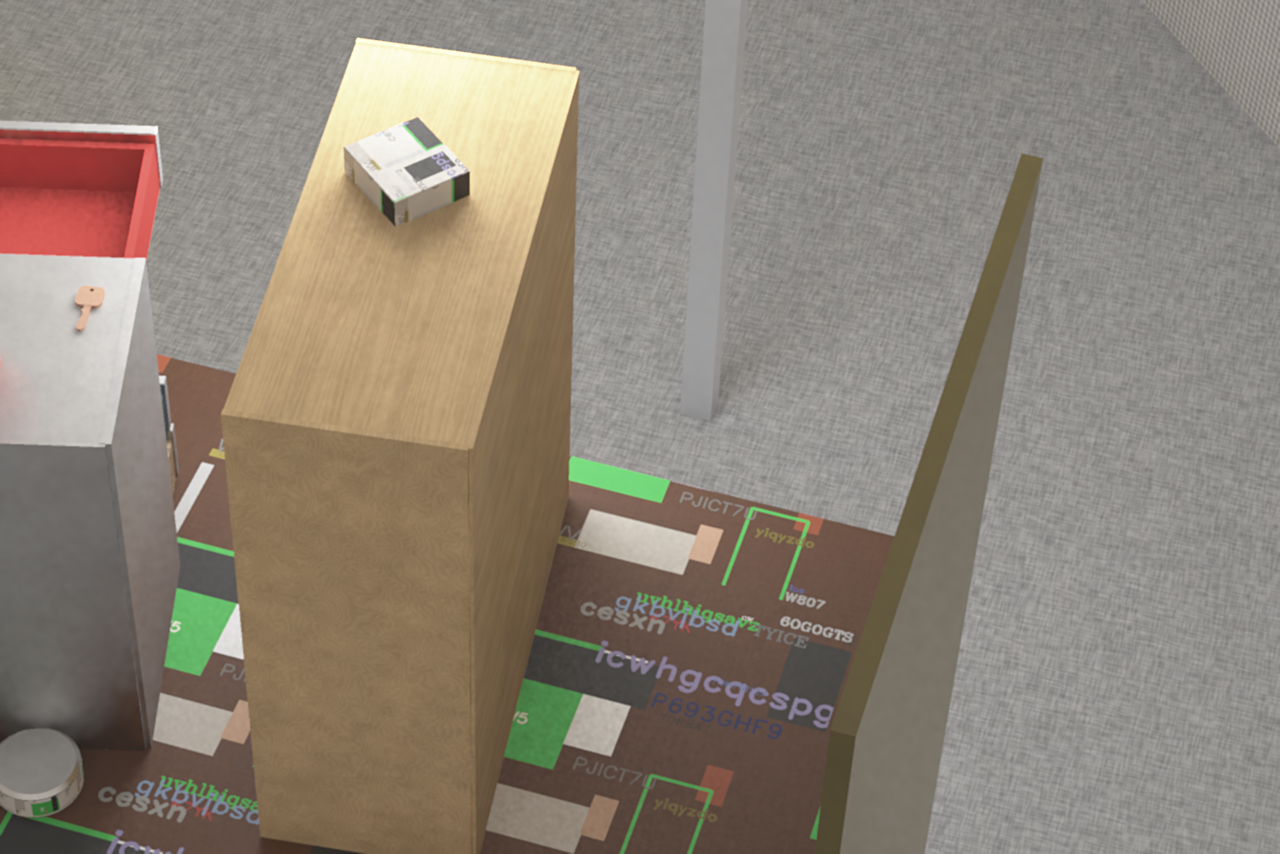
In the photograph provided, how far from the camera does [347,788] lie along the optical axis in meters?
2.81

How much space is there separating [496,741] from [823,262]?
1.75 meters

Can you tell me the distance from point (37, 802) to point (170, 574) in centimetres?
28.2

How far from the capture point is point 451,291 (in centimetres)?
258.2

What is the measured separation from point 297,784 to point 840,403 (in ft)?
5.38

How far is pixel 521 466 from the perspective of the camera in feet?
9.12

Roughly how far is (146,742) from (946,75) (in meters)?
2.24

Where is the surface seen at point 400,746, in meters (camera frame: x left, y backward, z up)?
(0.213, -2.753, -0.284)

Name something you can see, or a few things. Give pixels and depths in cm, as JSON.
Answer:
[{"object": "box", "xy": [406, 171], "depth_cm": 264.0}]

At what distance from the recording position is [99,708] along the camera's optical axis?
2.91m

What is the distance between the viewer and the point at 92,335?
8.982 feet

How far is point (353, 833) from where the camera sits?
286.2cm

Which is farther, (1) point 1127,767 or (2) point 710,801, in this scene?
(1) point 1127,767

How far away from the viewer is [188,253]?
4.47m

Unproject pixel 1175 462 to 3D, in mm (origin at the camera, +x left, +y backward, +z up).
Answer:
(-735, -4251, -49)

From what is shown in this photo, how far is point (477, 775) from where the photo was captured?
2.79 m

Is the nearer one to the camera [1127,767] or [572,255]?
[572,255]

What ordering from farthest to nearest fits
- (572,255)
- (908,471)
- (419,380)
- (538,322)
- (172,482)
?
(908,471) → (172,482) → (572,255) → (538,322) → (419,380)
